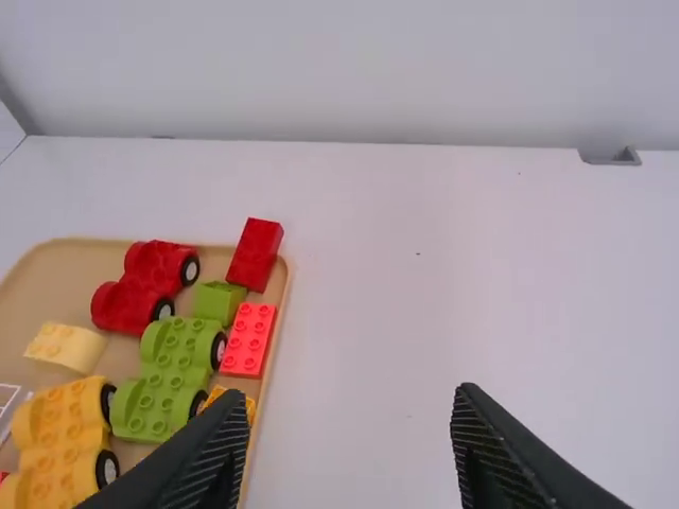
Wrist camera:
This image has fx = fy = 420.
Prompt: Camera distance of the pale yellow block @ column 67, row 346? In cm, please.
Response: About 32.2 centimeters.

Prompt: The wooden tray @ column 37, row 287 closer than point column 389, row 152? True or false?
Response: True.

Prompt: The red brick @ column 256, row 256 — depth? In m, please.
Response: About 0.363 meters.

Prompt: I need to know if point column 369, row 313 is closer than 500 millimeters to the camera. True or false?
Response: True.

